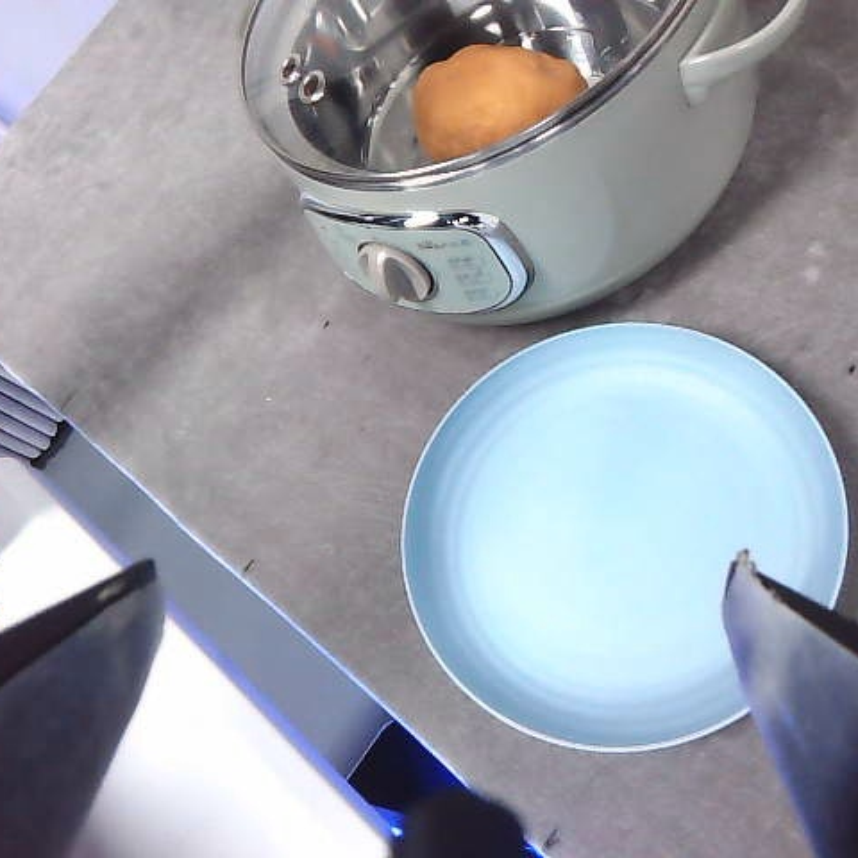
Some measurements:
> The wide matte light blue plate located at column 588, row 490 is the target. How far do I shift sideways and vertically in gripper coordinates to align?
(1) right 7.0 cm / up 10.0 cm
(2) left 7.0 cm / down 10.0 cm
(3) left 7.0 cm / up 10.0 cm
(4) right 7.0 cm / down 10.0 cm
(4)
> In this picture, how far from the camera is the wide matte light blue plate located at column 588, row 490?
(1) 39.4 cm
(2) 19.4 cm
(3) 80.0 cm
(1)
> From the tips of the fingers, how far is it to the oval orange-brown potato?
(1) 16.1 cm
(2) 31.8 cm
(2)
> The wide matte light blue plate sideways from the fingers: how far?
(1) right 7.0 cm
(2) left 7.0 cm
(1)
